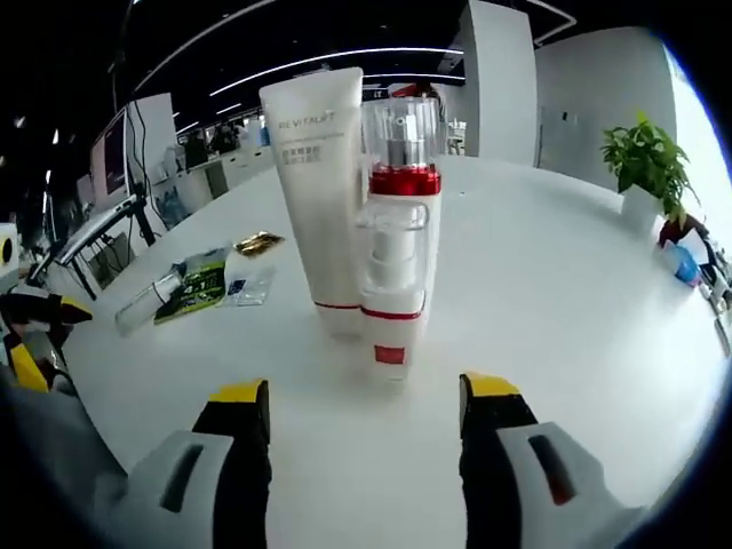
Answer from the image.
<question>From the camera, how far is the surface at column 193, row 400 in cm? Roughly is fine. Spell it out.</question>
<answer>fourteen centimetres</answer>
<question>distance from camera to the surface at column 559, row 244 in cm? Roughly is fine. Spell it out.</question>
<answer>twenty-nine centimetres</answer>
<question>Along the viewing direction, how far away is the surface at column 297, row 193 in cm? Roughly is fine. Spell it out.</question>
<answer>thirteen centimetres</answer>
